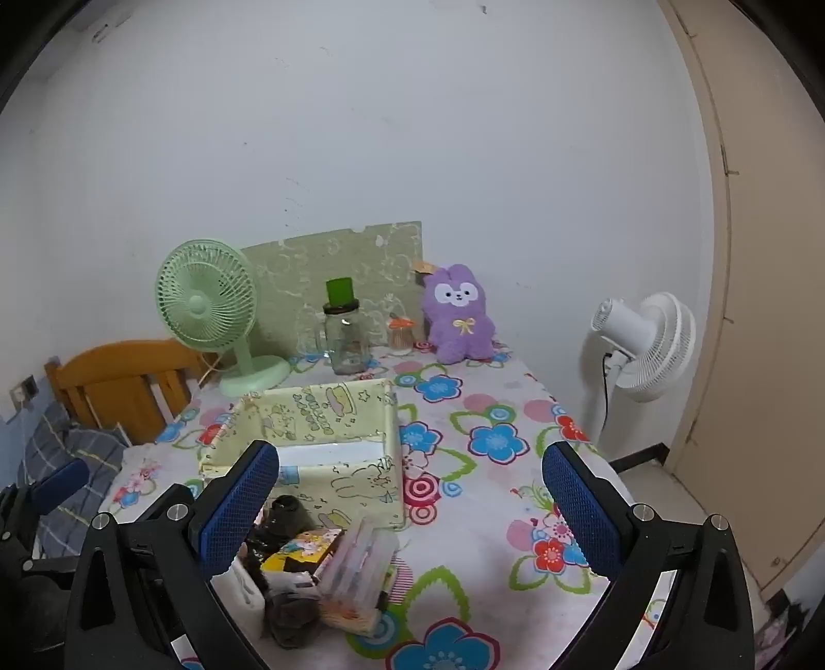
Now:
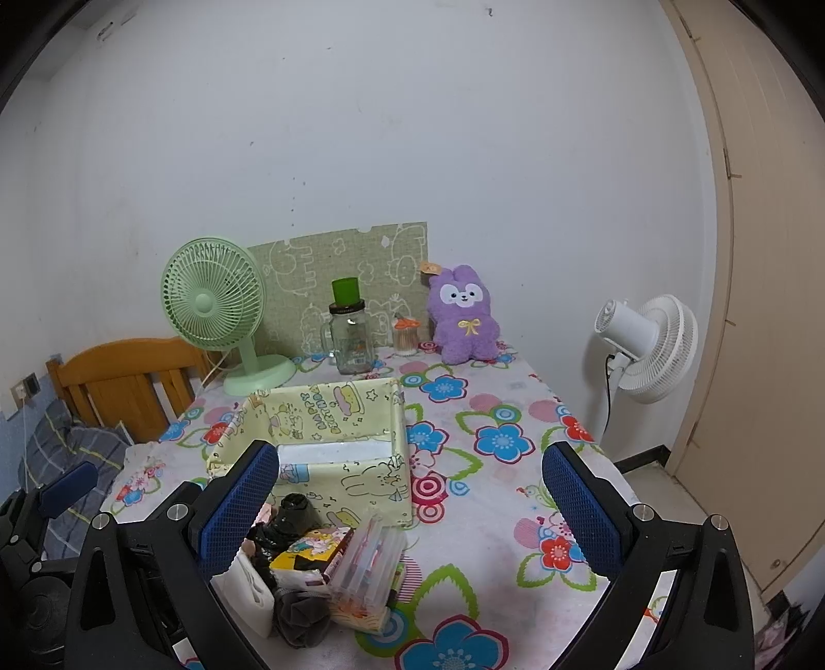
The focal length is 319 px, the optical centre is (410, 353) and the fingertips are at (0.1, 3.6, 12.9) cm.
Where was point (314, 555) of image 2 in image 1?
[304, 557]
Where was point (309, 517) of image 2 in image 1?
[300, 518]
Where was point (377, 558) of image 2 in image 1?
[367, 560]
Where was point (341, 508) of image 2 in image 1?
[332, 509]
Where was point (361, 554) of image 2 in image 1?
[351, 556]
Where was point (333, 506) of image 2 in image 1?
[324, 507]
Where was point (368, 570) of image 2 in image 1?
[358, 572]
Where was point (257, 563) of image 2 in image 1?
[248, 564]
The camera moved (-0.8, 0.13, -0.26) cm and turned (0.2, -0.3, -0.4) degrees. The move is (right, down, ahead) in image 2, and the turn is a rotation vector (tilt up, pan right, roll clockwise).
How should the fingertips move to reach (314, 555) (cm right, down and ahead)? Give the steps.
In image 1: (304, 557)
Lens distortion: too large to triangulate
Estimated depth ≈ 20.8 cm
Right of the camera ≈ -7.6 cm
Down from the camera ≈ 16.1 cm
From the fingertips = (right, down, depth) - fingertips = (-7.6, 16.1, 20.8) - (0.1, 3.6, 12.9) = (-7.7, 12.5, 7.9) cm
Is that point where the fingertips would close? no
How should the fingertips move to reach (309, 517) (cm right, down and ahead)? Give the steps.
In image 1: (300, 518)
Lens distortion: too large to triangulate
Estimated depth ≈ 25.3 cm
Right of the camera ≈ -9.2 cm
Down from the camera ≈ 15.0 cm
From the fingertips = (right, down, depth) - fingertips = (-9.2, 15.0, 25.3) - (0.1, 3.6, 12.9) = (-9.3, 11.4, 12.4) cm
Is that point where the fingertips would close? no
